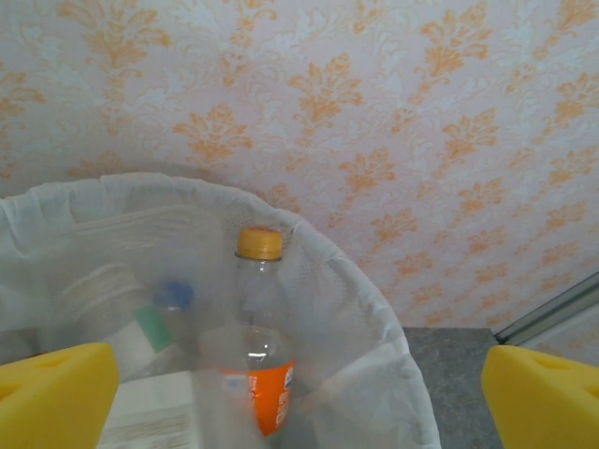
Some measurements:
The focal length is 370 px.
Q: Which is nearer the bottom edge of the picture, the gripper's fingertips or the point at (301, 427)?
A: The point at (301, 427).
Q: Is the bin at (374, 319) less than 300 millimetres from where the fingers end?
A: Yes.
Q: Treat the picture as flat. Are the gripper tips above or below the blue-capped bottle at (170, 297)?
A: Below.
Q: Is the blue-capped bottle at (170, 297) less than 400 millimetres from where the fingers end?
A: Yes.
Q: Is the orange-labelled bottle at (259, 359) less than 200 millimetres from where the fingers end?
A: Yes.
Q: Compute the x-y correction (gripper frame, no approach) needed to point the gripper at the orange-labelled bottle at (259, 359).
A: 26 millimetres to the left and 110 millimetres down.
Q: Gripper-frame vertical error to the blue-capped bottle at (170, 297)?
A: 113 millimetres down.
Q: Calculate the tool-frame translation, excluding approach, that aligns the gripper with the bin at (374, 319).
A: 47 millimetres to the right and 82 millimetres down.
